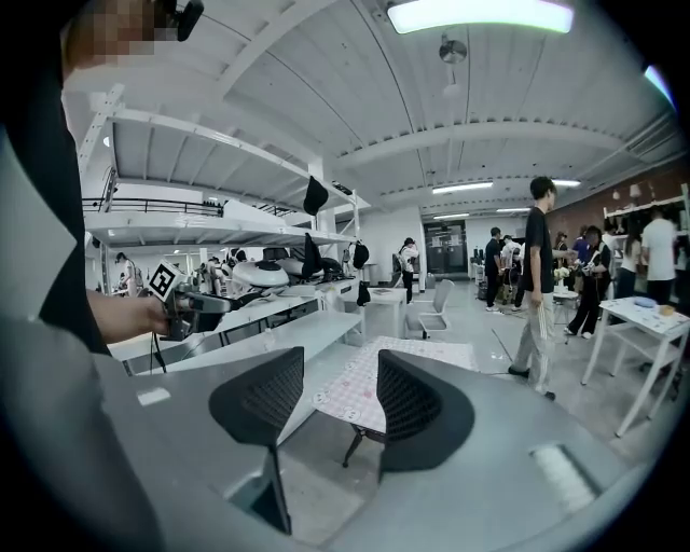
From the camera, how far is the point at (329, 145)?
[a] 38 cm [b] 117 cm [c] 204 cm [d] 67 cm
[c]
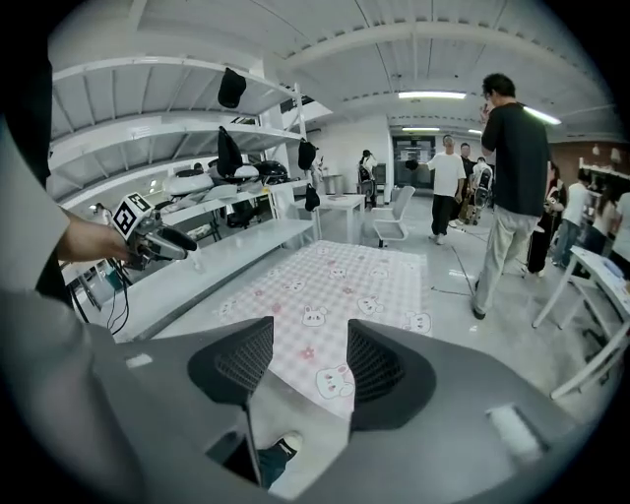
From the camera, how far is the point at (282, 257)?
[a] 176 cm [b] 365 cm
[a]
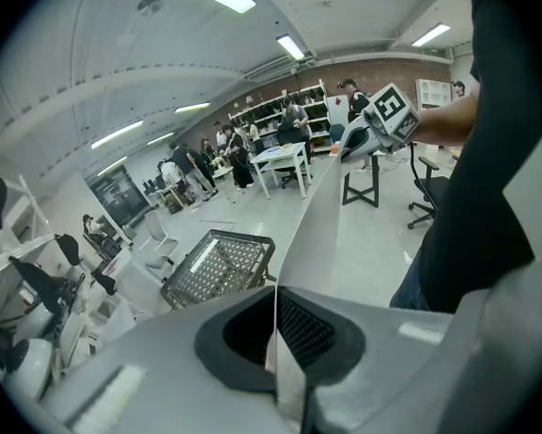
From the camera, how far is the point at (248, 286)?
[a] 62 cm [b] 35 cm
[a]
